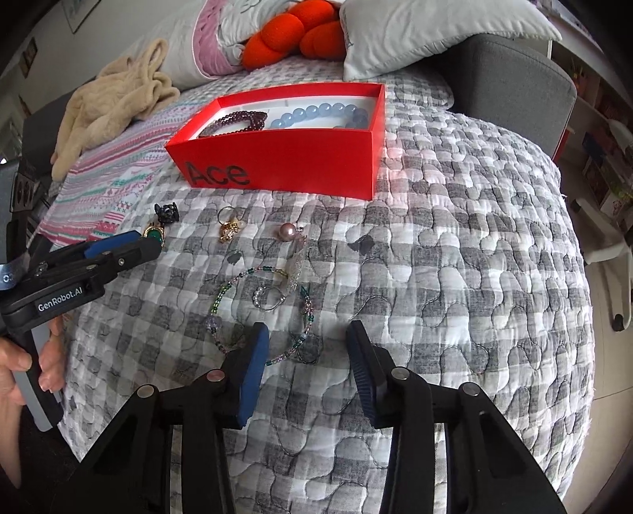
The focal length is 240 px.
Question: What depth would a depth sensor at the camera report for pixel (137, 329)?
Options: 0.078 m | 0.144 m
Answer: 0.144 m

Question: How far into the scene is pixel (264, 197), counting from the camera?
Options: 0.908 m | 0.416 m | 0.087 m | 0.191 m
Answer: 0.191 m

Question: What's the depth of pixel (271, 431) in this frame?
Options: 0.176 m | 0.034 m | 0.102 m | 0.059 m
Answer: 0.102 m

Question: Can you measure pixel (172, 358) to pixel (306, 94)?
Options: 0.146 m | 0.242 m | 0.088 m
Answer: 0.242 m

